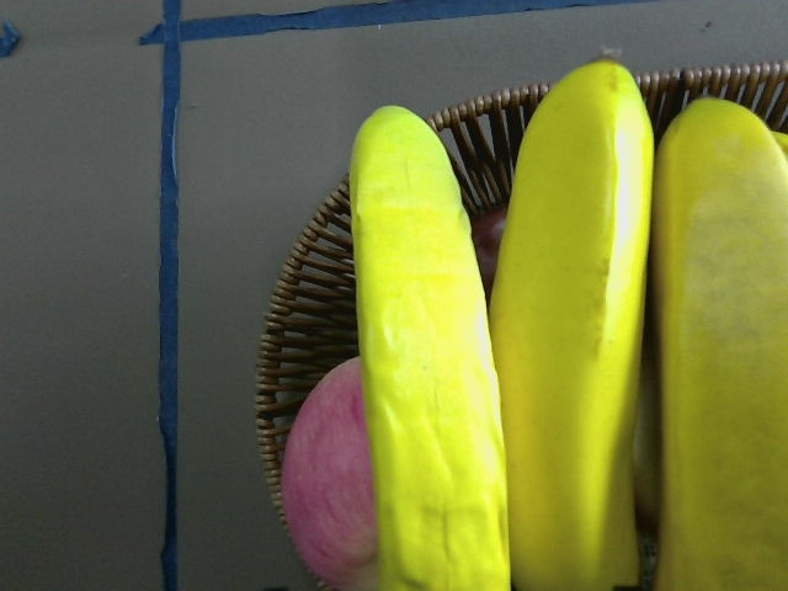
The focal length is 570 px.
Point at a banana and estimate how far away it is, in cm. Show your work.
Position in the image: (431, 378)
Opposite edges: (361, 355), (490, 344)
Apparent size = √((490 - 361)² + (355 - 344)²) = 129 px
Real size ≈ 3.3 cm
Depth = focal length · real size / apparent size = 570 · 3.3 / 129 = 14.6 cm
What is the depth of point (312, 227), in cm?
21.9
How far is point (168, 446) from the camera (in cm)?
28.0
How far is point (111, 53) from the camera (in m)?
0.284
